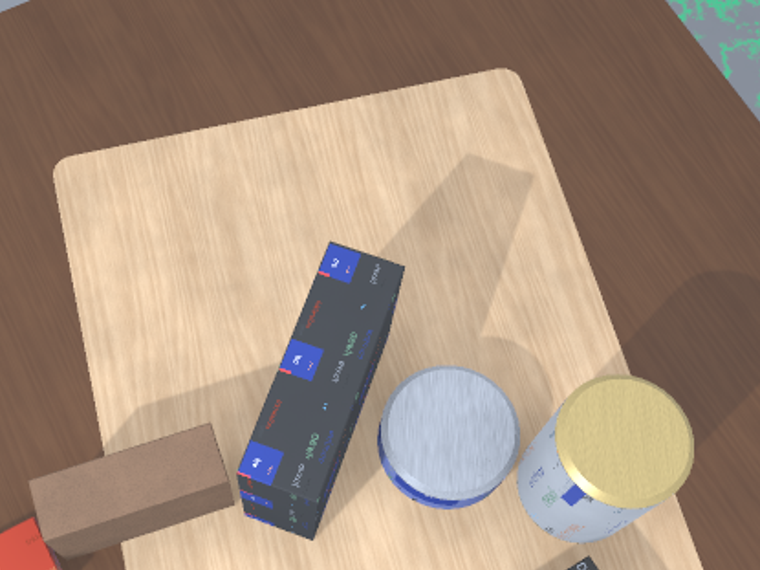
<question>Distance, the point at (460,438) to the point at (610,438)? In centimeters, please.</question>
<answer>10.3</answer>
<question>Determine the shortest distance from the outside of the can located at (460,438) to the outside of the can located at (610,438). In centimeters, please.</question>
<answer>0.6</answer>
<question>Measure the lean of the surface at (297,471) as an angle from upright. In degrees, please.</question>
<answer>90</answer>
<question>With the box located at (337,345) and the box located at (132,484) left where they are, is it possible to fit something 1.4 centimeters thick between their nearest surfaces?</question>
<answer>Nope.</answer>
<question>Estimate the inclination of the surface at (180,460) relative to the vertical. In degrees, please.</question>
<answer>90</answer>
